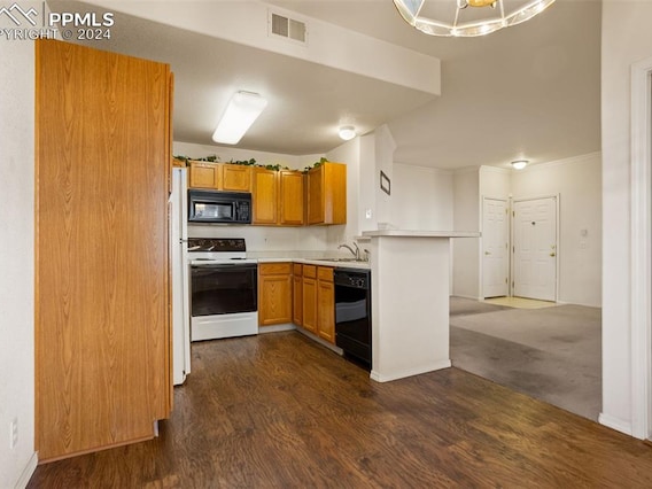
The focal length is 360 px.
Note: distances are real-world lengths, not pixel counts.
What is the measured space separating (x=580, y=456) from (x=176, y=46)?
11.5 feet

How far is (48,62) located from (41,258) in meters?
1.03

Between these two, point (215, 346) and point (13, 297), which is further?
point (215, 346)

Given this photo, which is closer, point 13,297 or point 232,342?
point 13,297

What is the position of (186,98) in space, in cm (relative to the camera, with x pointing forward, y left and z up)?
(347, 133, 140)

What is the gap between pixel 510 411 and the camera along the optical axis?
2.33 m

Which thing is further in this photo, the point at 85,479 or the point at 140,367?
the point at 140,367

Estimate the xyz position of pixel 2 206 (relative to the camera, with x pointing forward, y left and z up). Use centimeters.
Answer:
(151, 132, 16)

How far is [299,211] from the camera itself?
16.9 ft

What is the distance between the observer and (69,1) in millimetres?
2096

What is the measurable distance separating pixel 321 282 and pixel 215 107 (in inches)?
83.5

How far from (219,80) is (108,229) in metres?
1.71

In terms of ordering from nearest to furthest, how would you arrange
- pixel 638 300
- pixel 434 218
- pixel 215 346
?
pixel 638 300 → pixel 215 346 → pixel 434 218

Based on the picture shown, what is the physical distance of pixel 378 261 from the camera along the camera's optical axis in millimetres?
2927

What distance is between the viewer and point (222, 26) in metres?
2.43

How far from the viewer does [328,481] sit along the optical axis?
65.9 inches

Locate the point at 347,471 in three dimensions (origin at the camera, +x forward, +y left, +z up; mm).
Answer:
(1749, -105, -1107)

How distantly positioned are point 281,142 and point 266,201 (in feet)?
2.74

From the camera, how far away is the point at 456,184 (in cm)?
768

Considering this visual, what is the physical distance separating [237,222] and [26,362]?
311cm

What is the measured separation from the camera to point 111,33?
7.87ft

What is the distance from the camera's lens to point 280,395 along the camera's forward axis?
2657 mm

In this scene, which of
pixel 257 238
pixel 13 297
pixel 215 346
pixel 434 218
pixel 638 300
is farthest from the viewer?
pixel 434 218
